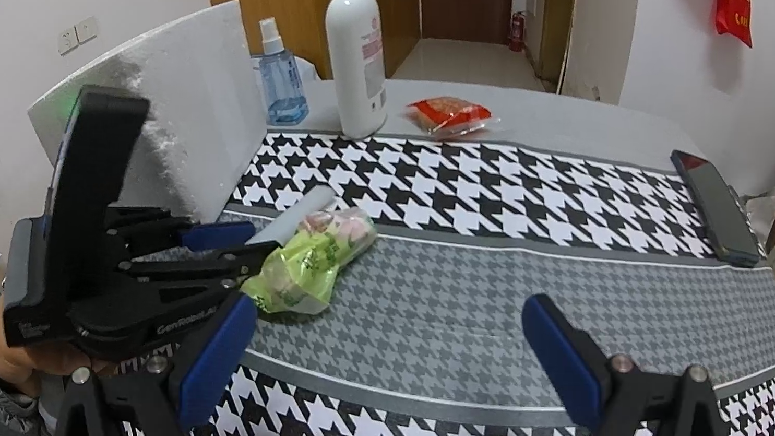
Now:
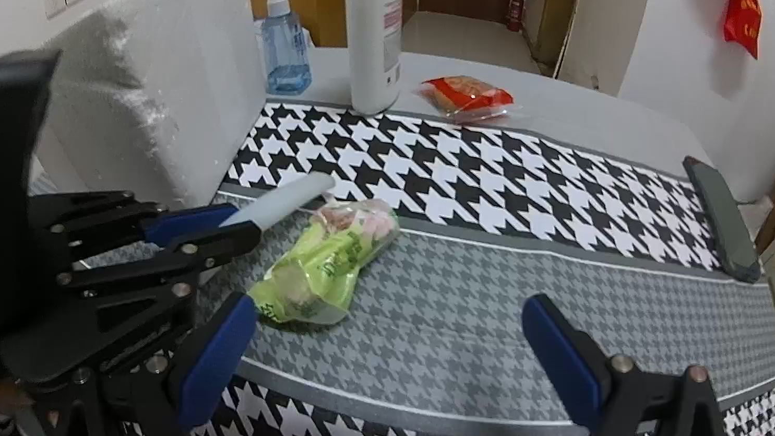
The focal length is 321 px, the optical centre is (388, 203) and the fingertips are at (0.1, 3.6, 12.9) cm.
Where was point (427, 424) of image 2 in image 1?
[397, 404]
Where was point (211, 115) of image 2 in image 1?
[216, 143]
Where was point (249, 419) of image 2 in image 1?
[239, 399]
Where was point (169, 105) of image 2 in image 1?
[179, 134]
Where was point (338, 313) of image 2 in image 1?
[319, 304]
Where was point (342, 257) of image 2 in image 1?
[320, 254]
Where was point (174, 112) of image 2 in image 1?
[183, 140]
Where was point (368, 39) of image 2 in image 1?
[350, 70]
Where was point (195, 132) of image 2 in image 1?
[203, 158]
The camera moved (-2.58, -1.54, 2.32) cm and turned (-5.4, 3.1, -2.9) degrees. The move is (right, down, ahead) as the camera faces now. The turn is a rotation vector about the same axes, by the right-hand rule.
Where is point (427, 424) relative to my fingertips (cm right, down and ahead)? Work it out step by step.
Same point in image 1: (397, 404)
Lens distortion: too large to triangulate
Estimated depth ≈ 12.1 cm
Right of the camera ≈ 1.8 cm
Down from the camera ≈ 10.1 cm
From the fingertips = (right, down, depth) - fingertips = (1.8, 10.1, 12.1) - (0.1, 3.6, 12.9) = (1.7, 6.5, -0.8) cm
Would closing now pinch that exact spot? no
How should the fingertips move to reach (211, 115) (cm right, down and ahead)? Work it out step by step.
Same point in image 1: (216, 143)
Lens distortion: noticeable, but triangulation still works here
Without the rotation = (216, 143) rotated by (5.4, -3.1, 2.9) degrees = (193, 99)
Parallax in x = 193 - 211 = -18 px
Pixels from centre = 193 - 388 = -195 px
Depth = (focal length · move right - pixels from centre · move ahead) / parallax = (321 · (-2.58) - (-195) · 2.32) / (-18) = (-828.18 - (-452.4)) / (-18) = -375.78 / (-18) = 20.9 cm
Right of the camera ≈ -13.4 cm
Down from the camera ≈ -6.7 cm
From the fingertips = (right, down, depth) - fingertips = (-13.4, -6.7, 20.9) - (0.1, 3.6, 12.9) = (-13.5, -10.3, 8.0) cm
Would closing now pinch that exact spot? no
